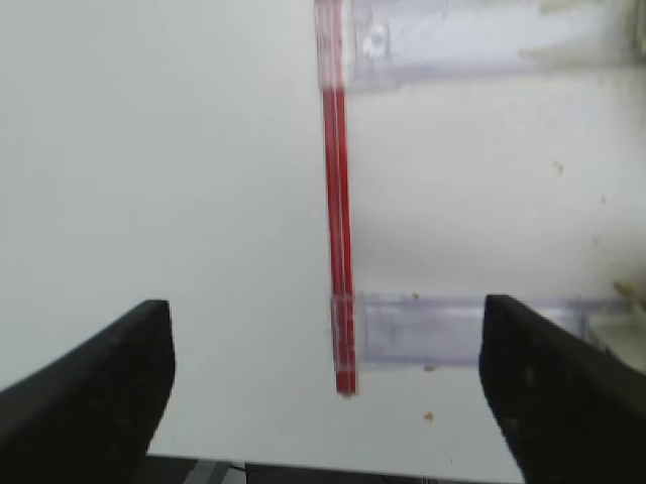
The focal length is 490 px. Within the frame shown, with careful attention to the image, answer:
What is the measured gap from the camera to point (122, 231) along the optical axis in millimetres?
269

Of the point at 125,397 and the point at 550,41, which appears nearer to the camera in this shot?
the point at 125,397

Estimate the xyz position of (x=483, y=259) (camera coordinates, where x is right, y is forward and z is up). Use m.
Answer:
(0.078, 0.241, -0.020)

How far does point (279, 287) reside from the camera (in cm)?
26.2

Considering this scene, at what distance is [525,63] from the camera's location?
0.218 m

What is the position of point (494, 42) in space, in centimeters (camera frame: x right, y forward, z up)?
(7.4, 21.8, 7.7)

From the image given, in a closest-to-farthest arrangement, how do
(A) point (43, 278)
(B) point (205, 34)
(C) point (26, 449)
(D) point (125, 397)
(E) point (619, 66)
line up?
(C) point (26, 449) < (D) point (125, 397) < (E) point (619, 66) < (B) point (205, 34) < (A) point (43, 278)

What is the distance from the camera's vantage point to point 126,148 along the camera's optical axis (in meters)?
0.258

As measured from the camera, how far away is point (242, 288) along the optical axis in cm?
26.6

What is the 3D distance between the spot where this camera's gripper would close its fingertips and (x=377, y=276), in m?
0.133

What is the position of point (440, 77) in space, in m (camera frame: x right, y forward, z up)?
(0.053, 0.225, 0.064)

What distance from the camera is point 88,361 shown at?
0.087m

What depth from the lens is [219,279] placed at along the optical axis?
267 mm

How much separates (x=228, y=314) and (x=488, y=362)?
181 millimetres

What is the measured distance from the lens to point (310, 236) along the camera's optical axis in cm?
25.3

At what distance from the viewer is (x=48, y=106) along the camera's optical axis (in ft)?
0.851

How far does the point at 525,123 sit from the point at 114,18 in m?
0.201

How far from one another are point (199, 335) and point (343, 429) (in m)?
0.096

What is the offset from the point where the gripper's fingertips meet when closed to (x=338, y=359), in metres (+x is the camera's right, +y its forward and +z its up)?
(0.007, 0.145, -0.048)

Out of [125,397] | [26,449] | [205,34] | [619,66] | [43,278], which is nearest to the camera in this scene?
[26,449]

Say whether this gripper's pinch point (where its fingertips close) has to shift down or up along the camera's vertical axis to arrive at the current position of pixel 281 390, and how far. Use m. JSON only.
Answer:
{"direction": "down", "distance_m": 0.068}

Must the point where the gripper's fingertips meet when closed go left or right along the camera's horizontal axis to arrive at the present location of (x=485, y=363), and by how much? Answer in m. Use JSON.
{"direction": "right", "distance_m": 0.037}

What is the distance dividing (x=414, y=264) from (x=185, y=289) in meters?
0.125

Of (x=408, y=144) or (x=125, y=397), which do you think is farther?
(x=408, y=144)

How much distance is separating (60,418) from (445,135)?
19.6cm

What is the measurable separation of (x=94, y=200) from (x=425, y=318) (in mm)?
186
